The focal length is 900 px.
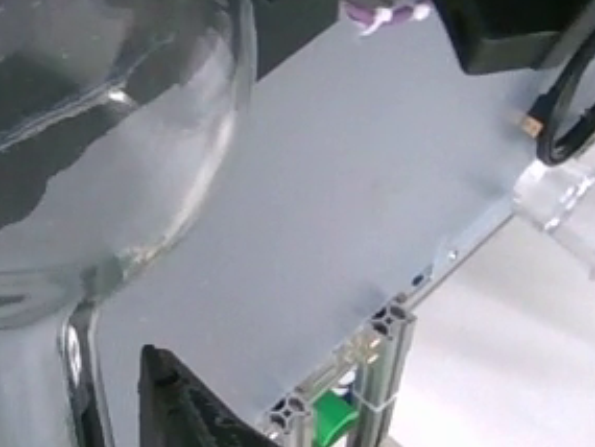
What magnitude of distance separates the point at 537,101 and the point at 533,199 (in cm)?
12.4

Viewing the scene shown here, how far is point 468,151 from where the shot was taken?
2.325 ft

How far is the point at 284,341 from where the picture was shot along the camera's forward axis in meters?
0.675

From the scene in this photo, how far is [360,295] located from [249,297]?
0.177m

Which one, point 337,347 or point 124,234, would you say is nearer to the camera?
point 124,234

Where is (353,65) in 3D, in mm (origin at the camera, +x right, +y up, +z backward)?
(26, 81, -491)

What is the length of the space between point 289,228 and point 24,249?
0.447 m

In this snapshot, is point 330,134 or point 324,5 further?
point 330,134

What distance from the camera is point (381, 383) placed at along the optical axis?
864 mm

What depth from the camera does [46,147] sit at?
0.363 feet

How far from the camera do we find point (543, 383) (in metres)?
1.770

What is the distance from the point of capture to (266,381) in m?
0.696

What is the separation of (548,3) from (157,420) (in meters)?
0.099

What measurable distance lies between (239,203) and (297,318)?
193 millimetres

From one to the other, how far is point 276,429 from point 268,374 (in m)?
0.081

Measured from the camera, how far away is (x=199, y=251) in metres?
0.487

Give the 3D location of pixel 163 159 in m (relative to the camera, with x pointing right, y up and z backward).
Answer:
(-0.017, 0.008, -0.118)

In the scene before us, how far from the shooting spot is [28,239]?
111mm

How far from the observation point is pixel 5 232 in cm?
10.9

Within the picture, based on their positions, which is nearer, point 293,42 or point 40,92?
point 40,92

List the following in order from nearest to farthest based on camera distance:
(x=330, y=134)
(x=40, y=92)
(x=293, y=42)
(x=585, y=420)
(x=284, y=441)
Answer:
(x=40, y=92), (x=293, y=42), (x=330, y=134), (x=284, y=441), (x=585, y=420)

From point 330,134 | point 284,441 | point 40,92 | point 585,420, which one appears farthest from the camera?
point 585,420

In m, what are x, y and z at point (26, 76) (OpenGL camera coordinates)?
(-0.033, 0.019, -0.109)
